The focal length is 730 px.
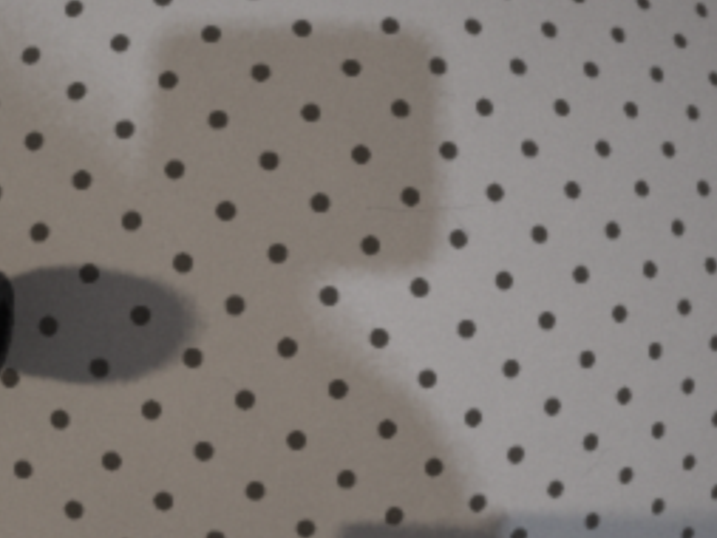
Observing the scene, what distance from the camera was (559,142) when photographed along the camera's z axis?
0.177 meters

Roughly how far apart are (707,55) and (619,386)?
0.324ft

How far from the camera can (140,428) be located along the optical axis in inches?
6.03

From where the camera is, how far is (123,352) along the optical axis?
0.154m

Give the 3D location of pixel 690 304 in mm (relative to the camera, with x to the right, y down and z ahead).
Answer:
(89, 8, 182)

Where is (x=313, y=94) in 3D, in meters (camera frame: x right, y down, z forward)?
(-0.010, -0.040, 0.165)

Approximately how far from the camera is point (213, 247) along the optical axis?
159 millimetres

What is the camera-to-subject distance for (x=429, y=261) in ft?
0.552

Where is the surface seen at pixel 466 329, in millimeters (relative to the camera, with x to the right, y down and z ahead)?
(25, 14, 169)

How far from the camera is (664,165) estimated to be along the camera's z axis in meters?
0.183

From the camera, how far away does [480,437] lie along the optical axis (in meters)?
0.168

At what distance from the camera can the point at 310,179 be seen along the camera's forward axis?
0.164m

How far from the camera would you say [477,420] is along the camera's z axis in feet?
0.553
